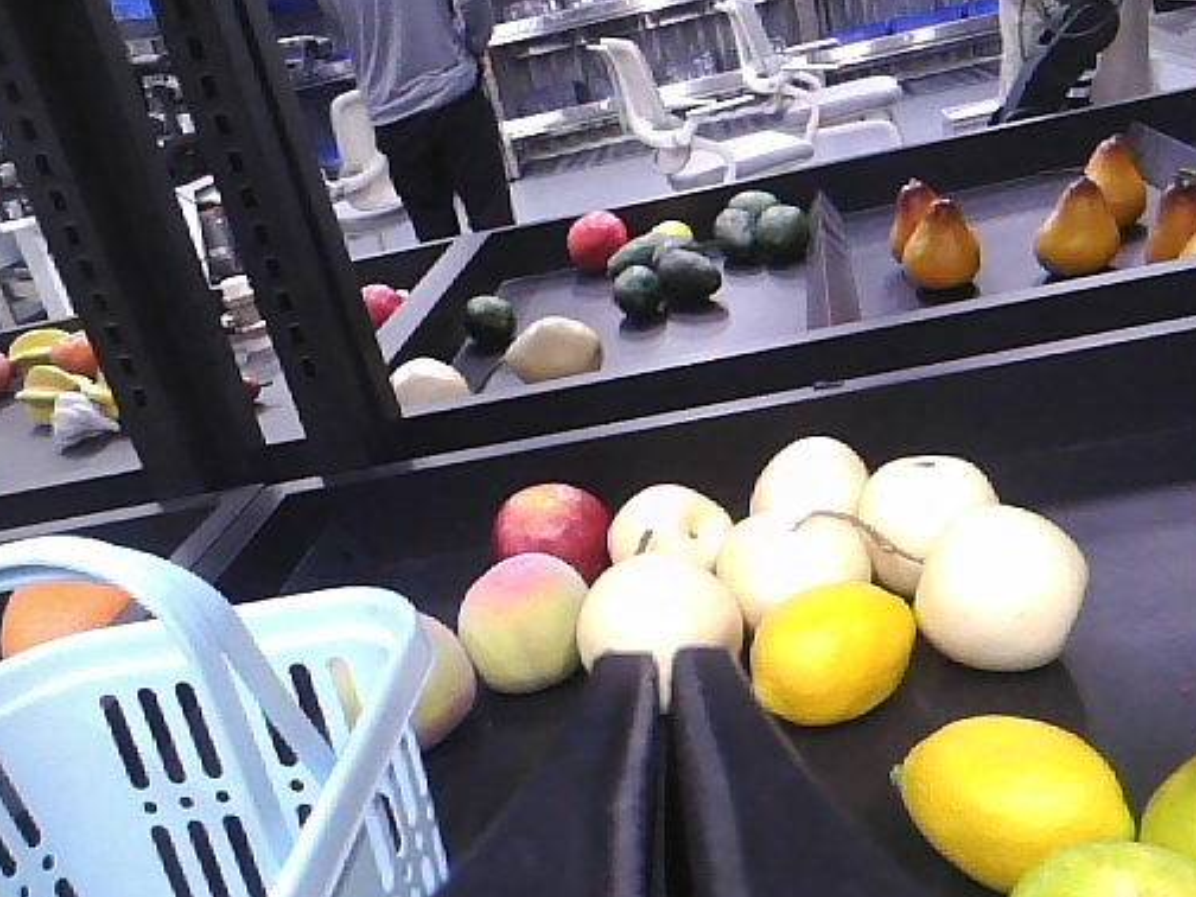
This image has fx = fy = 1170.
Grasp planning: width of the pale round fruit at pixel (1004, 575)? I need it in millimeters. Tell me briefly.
Maybe 72 mm.

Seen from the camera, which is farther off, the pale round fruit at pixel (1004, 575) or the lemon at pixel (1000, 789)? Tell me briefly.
The pale round fruit is more distant.

